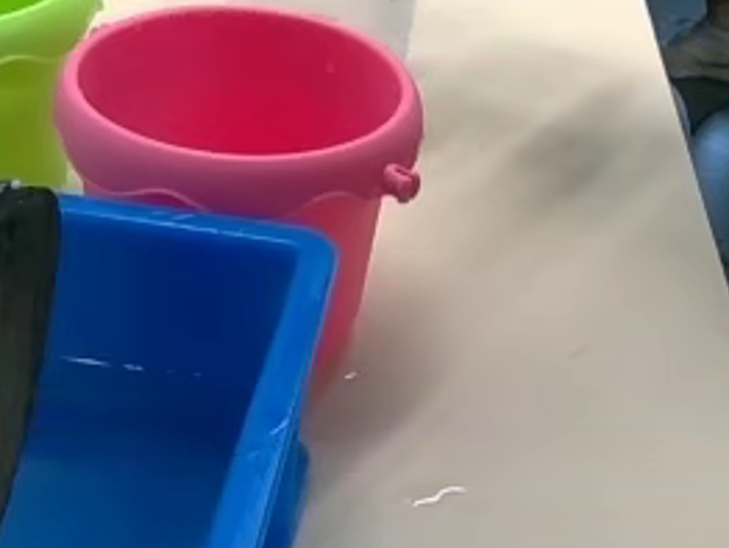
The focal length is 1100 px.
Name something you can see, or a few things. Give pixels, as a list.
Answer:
- pink bucket (243, 148)
- blue tub (198, 332)

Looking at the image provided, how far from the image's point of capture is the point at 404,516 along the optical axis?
32.3 cm

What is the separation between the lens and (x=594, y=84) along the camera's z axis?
1.683ft

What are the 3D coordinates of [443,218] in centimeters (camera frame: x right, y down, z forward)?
(3.1, -2.3, 43.9)

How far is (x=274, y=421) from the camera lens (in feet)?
0.76

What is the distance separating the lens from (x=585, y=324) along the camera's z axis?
0.40m

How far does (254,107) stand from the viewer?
1.264 ft

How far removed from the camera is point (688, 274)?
421mm

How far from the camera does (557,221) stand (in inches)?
17.35

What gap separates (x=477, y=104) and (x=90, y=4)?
0.610 ft

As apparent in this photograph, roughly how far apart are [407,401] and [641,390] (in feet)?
0.27

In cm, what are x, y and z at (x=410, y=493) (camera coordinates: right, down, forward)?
(1.3, 6.5, 33.0)

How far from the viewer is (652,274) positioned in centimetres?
42.2

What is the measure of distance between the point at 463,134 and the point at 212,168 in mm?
196
